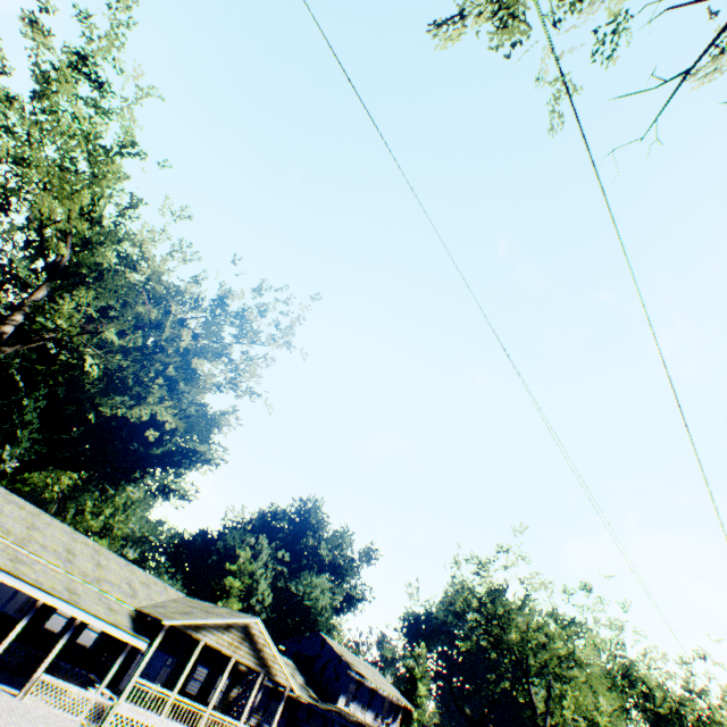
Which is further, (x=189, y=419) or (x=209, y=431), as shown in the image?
(x=209, y=431)

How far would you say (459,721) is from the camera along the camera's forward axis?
7638cm

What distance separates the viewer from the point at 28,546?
19734mm

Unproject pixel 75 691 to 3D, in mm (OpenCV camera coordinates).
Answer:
(-13566, 15439, 17125)

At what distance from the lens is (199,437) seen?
52.6 metres

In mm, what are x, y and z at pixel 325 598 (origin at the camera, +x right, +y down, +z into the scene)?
(-5283, 32568, 50469)

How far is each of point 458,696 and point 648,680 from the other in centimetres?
4621

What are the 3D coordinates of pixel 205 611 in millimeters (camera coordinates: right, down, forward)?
(-10122, 15854, 23219)

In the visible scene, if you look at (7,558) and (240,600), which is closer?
(7,558)

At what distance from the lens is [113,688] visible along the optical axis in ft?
67.3

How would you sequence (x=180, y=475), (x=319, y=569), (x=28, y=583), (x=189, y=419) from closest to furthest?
1. (x=28, y=583)
2. (x=189, y=419)
3. (x=180, y=475)
4. (x=319, y=569)

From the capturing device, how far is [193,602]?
87.0 ft

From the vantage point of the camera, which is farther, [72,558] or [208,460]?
[208,460]

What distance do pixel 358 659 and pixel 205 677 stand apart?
23.9 metres

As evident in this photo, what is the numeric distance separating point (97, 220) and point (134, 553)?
8288 cm

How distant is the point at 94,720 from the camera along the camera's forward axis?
17.9 meters

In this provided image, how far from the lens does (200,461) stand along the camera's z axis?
2034 inches

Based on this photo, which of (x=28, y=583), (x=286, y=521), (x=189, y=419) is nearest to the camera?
(x=28, y=583)

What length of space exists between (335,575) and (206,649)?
34687 millimetres

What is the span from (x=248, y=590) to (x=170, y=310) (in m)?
47.2

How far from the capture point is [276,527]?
6225 cm

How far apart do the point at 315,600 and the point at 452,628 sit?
4616 cm

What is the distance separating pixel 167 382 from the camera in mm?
54844
